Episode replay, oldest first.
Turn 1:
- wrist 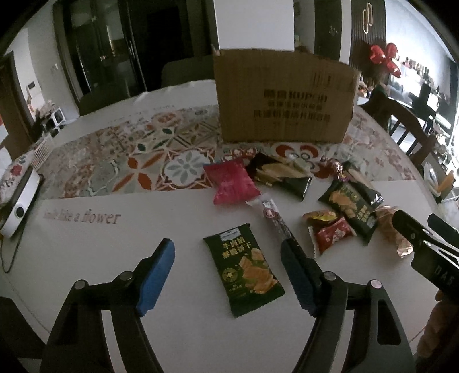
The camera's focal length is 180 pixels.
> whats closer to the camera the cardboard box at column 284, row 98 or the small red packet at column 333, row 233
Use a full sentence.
For the cardboard box at column 284, row 98 versus the small red packet at column 333, row 233, closer to the camera is the small red packet.
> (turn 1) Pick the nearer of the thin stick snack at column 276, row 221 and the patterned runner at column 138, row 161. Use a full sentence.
For the thin stick snack at column 276, row 221 versus the patterned runner at column 138, row 161, closer to the camera is the thin stick snack.
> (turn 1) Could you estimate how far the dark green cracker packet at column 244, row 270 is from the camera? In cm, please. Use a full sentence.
Relative to the camera, the dark green cracker packet at column 244, row 270 sits at a depth of 15.4 cm.
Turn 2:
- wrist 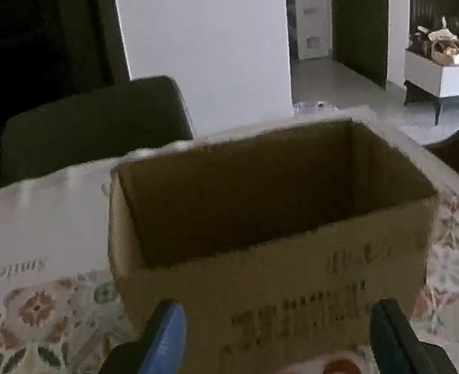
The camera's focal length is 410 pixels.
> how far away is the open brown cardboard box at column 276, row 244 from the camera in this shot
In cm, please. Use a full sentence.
The depth of the open brown cardboard box at column 276, row 244 is 23.8 cm.
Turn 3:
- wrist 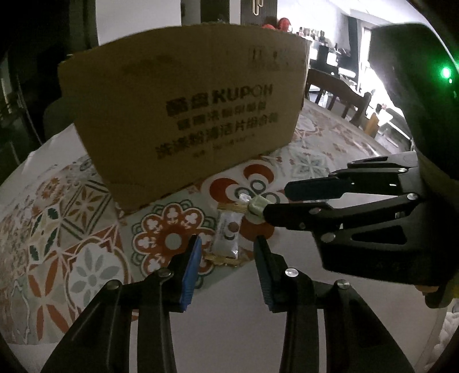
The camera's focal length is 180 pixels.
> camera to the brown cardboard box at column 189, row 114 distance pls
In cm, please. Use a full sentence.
By my estimate, the brown cardboard box at column 189, row 114 is 12.2 cm from the camera.
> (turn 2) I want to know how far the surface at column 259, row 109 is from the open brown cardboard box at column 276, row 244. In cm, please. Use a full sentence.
Between the surface at column 259, row 109 and the open brown cardboard box at column 276, row 244, the distance is 137.2 cm.
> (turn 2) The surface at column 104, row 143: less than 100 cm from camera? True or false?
True.
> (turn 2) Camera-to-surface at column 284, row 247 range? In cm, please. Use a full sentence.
From the lens, the surface at column 284, row 247 is about 24.2 cm away.
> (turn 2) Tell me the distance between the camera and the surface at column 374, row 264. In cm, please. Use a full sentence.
The camera is separated from the surface at column 374, row 264 by 27.0 cm.
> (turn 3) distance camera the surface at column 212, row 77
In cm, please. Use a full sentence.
The distance between the lens and the surface at column 212, row 77 is 10.8 cm.
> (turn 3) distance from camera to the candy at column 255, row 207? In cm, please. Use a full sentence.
The scene depth at the candy at column 255, row 207 is 15.1 cm.
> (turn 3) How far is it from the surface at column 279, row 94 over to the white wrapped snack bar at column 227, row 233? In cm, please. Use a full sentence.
A string stretched from the surface at column 279, row 94 to the white wrapped snack bar at column 227, row 233 would measure 14.3 cm.
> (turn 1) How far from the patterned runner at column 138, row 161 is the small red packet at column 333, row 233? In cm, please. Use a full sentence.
The vector from the small red packet at column 333, row 233 to the patterned runner at column 138, row 161 has a length of 32.3 cm.
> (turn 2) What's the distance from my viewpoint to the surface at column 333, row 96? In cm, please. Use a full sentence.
From where the picture was taken, the surface at column 333, row 96 is about 277.7 cm away.
